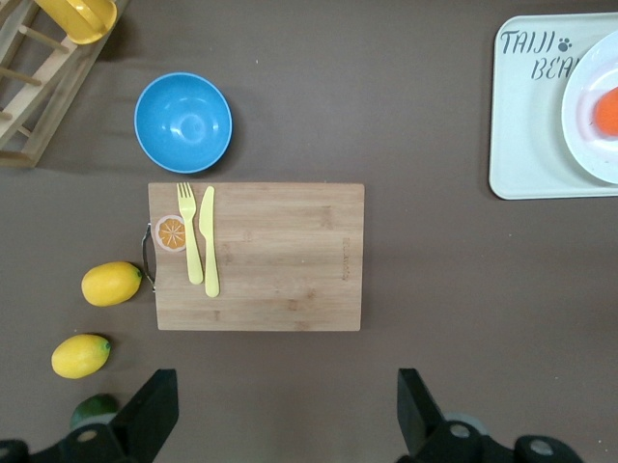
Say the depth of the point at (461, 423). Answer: 10.6 centimeters.
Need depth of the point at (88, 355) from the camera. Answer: 57.5 centimeters.
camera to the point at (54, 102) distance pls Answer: 54.3 centimeters.
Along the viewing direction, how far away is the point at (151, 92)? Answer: 51.8 centimeters.
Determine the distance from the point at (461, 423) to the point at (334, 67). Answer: 54.3 centimeters.
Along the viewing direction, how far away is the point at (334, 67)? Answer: 55.6 centimeters.
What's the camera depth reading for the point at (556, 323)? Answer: 62.3 centimeters.
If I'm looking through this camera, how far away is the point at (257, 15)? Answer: 54.3 centimeters.
